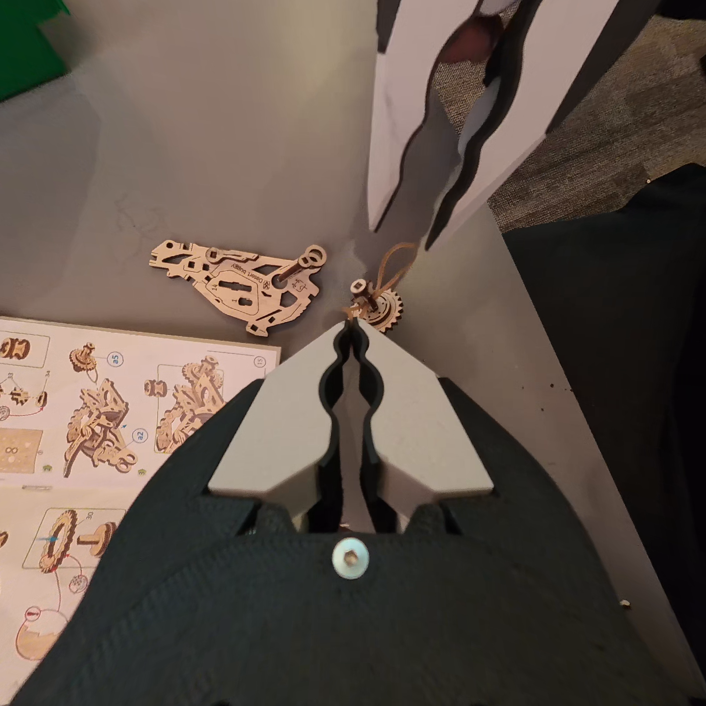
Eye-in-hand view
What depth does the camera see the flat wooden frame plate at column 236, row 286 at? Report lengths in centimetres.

~17.8 cm

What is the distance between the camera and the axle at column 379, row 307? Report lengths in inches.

~6.7 in

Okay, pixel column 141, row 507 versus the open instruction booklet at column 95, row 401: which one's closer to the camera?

pixel column 141, row 507

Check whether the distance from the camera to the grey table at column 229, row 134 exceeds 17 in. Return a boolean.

false

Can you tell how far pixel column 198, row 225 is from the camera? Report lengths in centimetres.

~17.7 cm

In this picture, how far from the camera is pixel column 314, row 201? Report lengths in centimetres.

~19.0 cm

